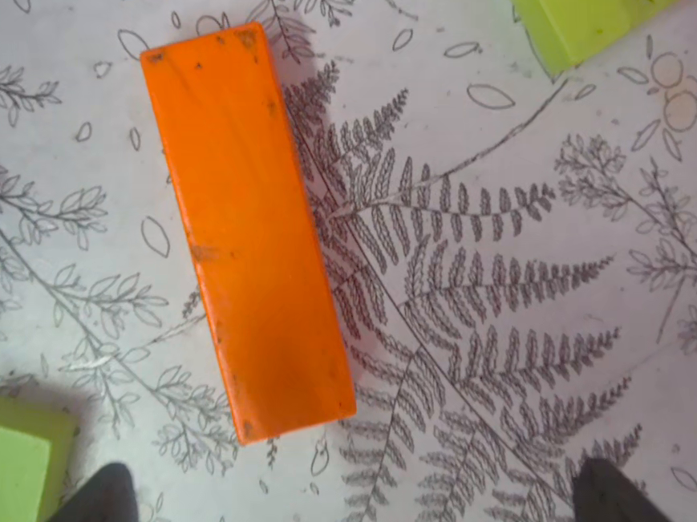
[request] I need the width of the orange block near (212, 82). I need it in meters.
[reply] 0.029 m
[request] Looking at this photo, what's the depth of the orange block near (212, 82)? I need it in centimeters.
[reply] 12.4 cm
